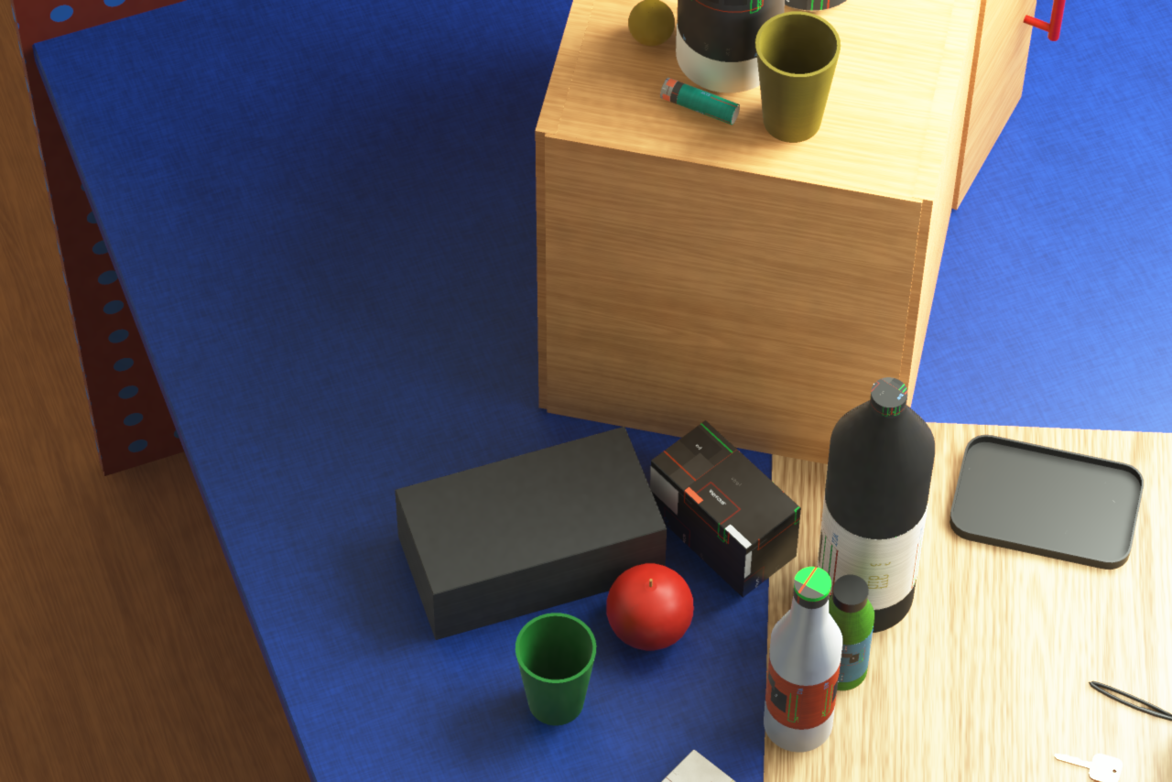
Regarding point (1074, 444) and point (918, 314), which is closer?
point (918, 314)

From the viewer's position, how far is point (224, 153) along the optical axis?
11.576 ft

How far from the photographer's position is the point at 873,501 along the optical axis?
3051 mm

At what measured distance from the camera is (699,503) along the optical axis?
10.519 feet

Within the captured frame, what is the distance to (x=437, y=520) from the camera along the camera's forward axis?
3.201 m

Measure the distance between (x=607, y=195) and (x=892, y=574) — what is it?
1.351ft

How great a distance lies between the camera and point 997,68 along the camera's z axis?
11.157ft

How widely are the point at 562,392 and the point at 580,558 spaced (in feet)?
0.653

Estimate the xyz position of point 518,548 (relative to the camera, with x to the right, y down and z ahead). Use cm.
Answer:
(-5.8, 13.6, 318.5)

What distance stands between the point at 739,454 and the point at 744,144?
33.7cm

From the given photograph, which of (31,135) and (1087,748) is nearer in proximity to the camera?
(1087,748)

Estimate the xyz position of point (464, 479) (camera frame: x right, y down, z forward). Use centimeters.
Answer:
(-10.7, 7.8, 322.5)

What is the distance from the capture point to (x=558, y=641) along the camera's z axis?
315.8cm

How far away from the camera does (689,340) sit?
10.549 feet

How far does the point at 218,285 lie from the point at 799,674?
0.732 m

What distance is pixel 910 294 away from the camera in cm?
309.6

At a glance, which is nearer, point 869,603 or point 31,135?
point 869,603
